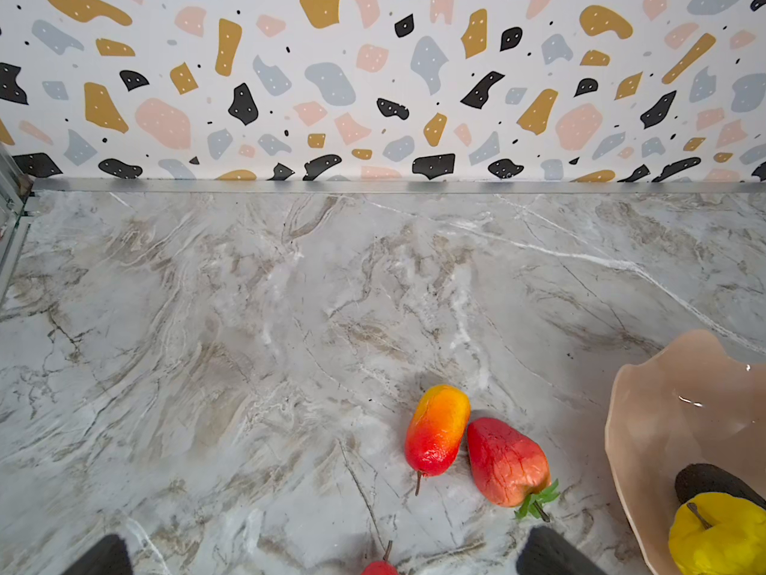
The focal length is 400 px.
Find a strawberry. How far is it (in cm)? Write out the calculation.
Location: (510, 462)
Edges: (490, 501), (529, 439)
Size in the image = sqrt((529 - 490)**2 + (501 - 439)**2) = 73 px
True size ~ 5.6 cm
Depth = focal length * true size / size in the image = 400 * 5.6 / 73 = 30.7 cm
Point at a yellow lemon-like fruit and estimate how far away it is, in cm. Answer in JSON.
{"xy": [747, 547], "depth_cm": 25.7}
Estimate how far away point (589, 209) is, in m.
0.519
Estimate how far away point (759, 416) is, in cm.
36.5
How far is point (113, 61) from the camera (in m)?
0.404
